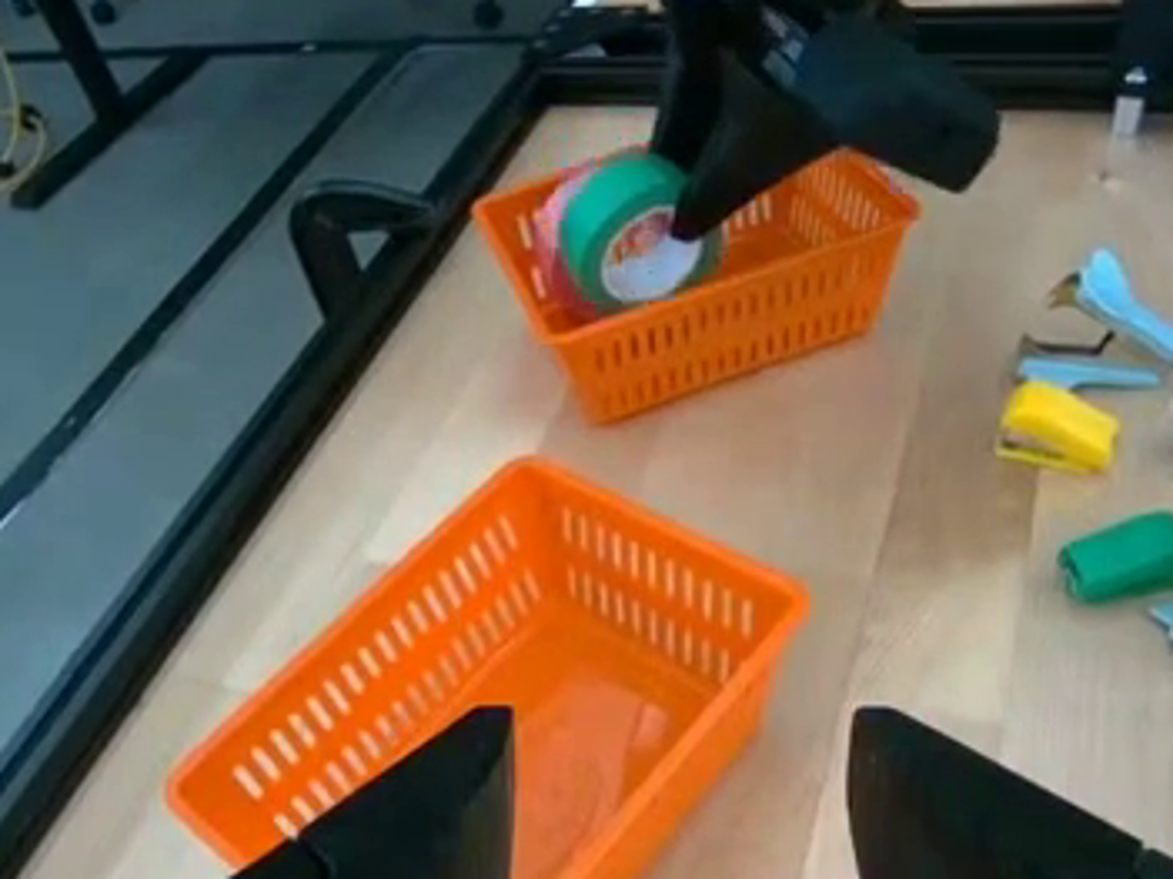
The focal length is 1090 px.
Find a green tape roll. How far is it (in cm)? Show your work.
Pixel: (629, 265)
Endpoints: (570, 274), (674, 206)
Apparent span = √((674 - 570)² + (274 - 206)²) = 124 px
Real span ≈ 4.7 cm
Distance = focal length · real span / apparent span = 1090 · 4.7 / 124 = 41.3 cm
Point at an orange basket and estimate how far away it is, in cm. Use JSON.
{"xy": [556, 609], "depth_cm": 37.8}
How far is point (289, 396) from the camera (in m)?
0.461
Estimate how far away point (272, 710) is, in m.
0.310
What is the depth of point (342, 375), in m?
0.483
